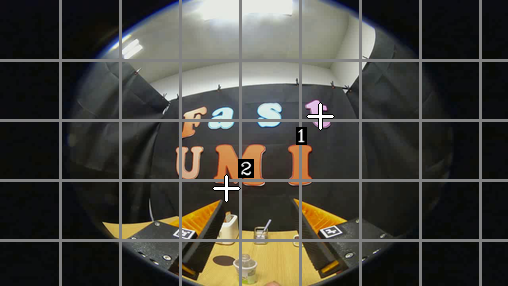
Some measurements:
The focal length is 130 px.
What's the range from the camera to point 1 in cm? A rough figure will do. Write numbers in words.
seventy-five centimetres

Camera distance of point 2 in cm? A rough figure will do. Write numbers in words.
sixty-nine centimetres

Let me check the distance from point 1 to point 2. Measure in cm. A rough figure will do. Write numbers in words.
seventy-seven centimetres

